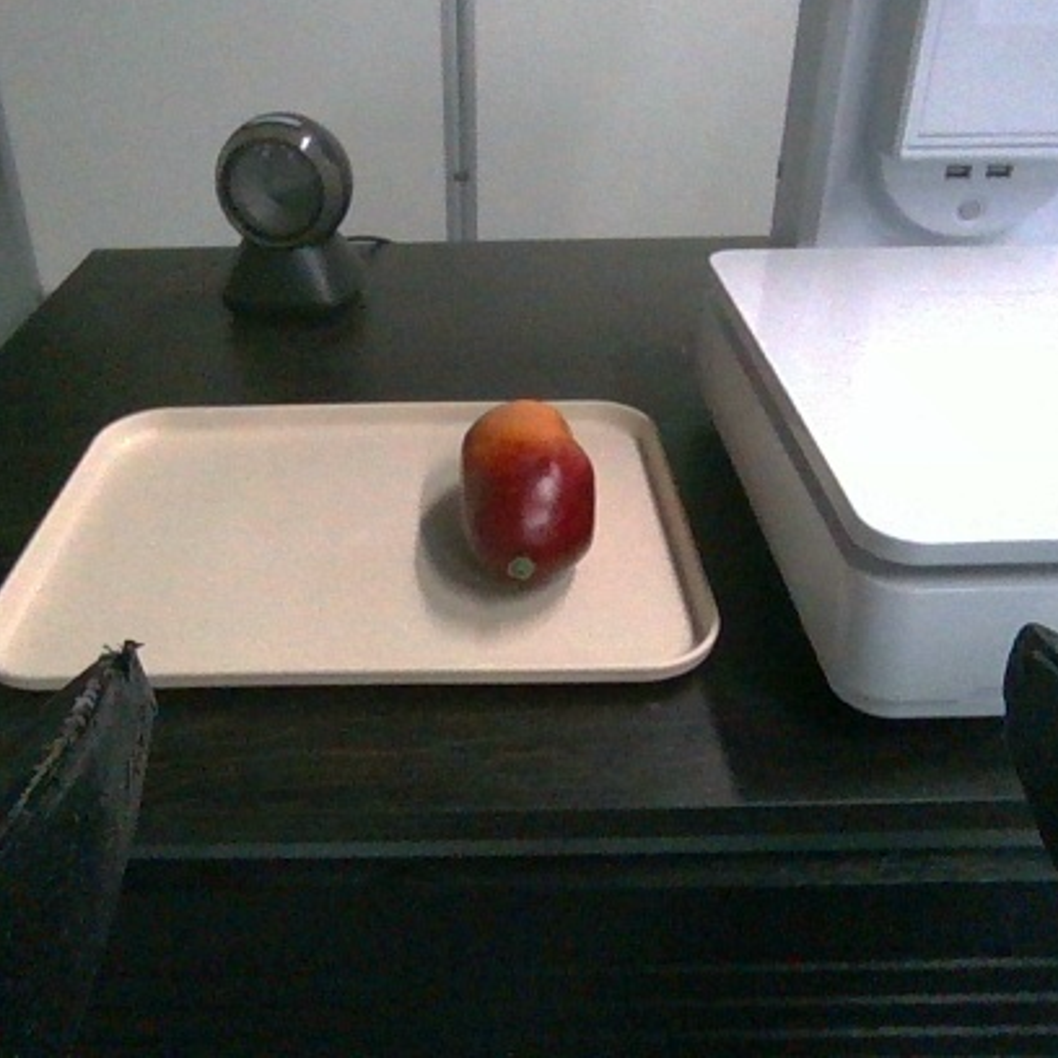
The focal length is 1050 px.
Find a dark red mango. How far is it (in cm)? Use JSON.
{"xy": [527, 496], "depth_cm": 43.4}
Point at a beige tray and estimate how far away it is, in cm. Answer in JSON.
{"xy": [247, 569], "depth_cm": 47.4}
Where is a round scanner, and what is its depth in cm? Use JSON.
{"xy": [283, 208], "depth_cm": 71.2}
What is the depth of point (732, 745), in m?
0.379
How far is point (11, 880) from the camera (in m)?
0.076
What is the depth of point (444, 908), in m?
0.362
